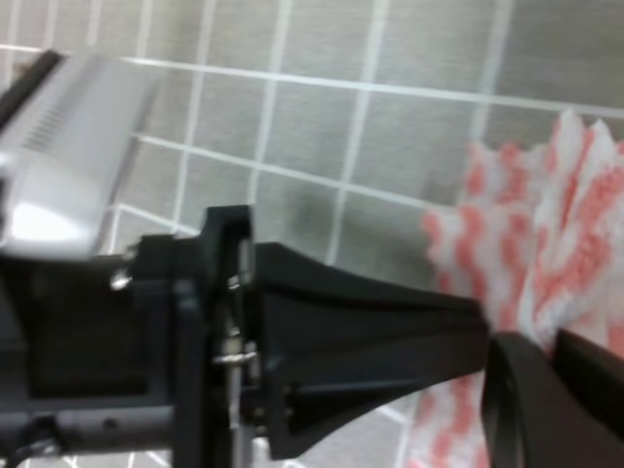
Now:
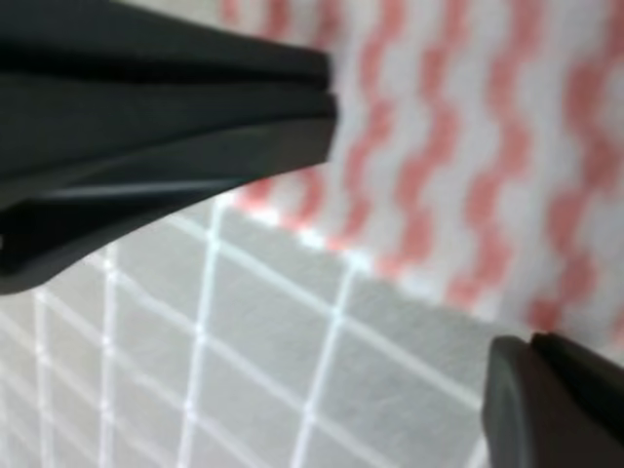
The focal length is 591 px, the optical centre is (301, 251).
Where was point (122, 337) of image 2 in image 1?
out of view
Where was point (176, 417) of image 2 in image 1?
out of view
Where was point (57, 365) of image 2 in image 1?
out of view
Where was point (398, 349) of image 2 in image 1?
out of view
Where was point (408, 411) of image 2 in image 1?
out of view
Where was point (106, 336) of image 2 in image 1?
out of view
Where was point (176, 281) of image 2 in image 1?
out of view
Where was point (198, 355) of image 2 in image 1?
out of view
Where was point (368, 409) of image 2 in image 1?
out of view
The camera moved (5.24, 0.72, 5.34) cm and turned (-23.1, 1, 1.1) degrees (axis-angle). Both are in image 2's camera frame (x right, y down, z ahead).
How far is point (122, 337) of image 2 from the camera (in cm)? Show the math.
In image 1: out of view, so can't triangulate
Depth by eye ≈ 24.1 cm
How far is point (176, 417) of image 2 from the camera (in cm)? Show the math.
In image 1: out of view, so can't triangulate
Depth by eye ≈ 23.6 cm
